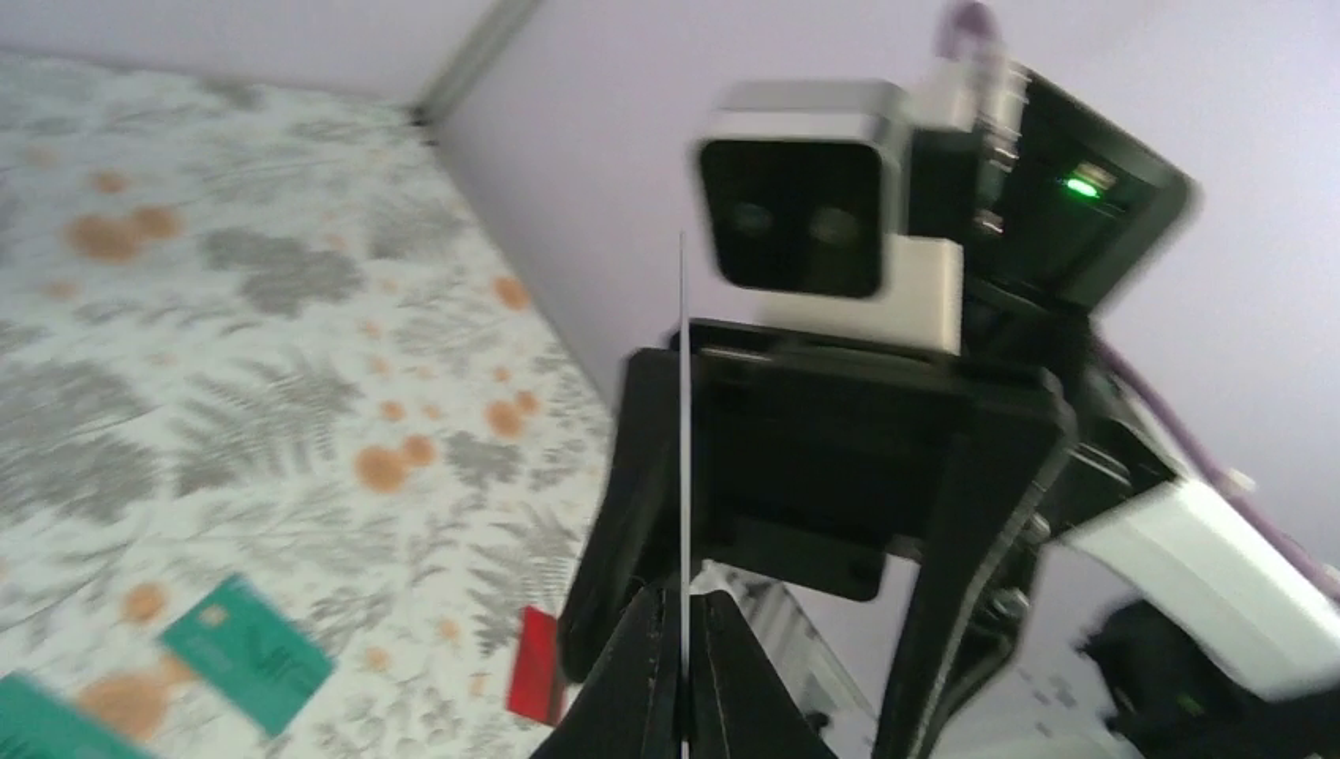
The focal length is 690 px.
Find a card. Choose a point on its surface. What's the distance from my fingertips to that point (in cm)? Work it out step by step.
Where the fingertips would meet: pixel (686, 625), depth ~ 9.5 cm
Card: pixel (229, 639), depth ~ 39.2 cm
Forward = object depth - fingertip depth = 39.2 - 9.5 = 29.7 cm
Right of the fingertips ~ -25.8 cm
Down from the fingertips ~ 11.7 cm
Straight-line distance = sqrt(forward**2 + right**2 + down**2) = sqrt(29.7**2 + (-25.8)**2 + 11.7**2) = 41.0 cm
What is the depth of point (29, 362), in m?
0.390
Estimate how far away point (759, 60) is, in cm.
68.7
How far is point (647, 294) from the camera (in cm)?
80.8
